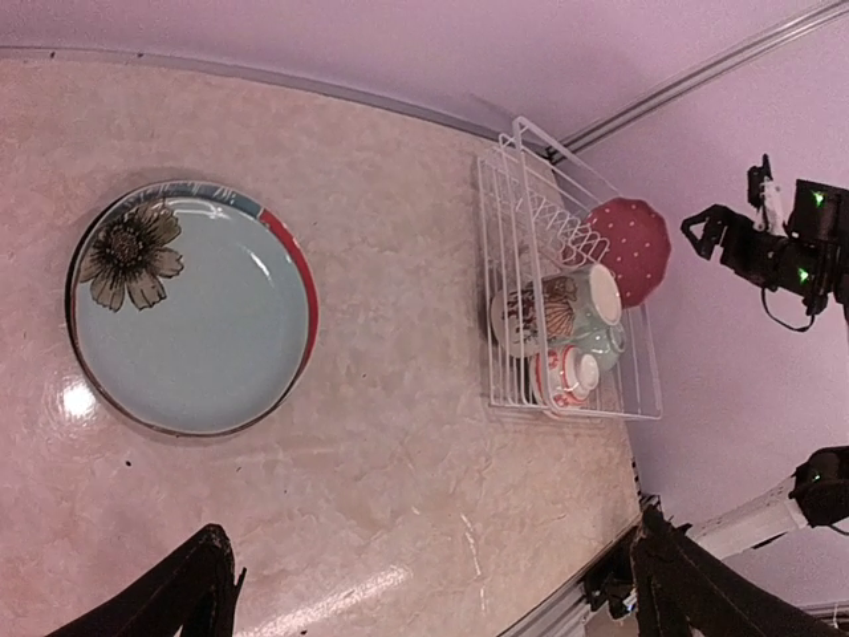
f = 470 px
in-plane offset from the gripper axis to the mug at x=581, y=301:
Right by 0.170m, down by 0.111m.
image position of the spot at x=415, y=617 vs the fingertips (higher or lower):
Lower.
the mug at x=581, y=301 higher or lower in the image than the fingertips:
Higher.
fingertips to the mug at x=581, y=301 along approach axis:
0.385m.
